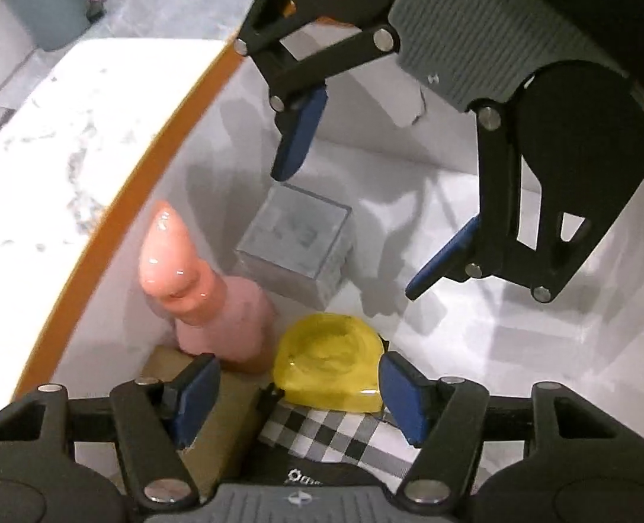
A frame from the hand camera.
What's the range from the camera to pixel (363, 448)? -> 7.1 inches.
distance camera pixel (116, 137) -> 12.7 inches.
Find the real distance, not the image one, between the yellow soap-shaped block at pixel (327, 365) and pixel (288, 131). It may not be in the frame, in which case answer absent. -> 4.1 inches.
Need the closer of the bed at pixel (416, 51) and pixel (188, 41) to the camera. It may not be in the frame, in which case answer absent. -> absent
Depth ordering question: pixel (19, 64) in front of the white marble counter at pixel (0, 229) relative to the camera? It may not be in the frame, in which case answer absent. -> No.
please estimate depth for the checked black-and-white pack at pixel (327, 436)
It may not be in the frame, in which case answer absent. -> 7.3 inches.
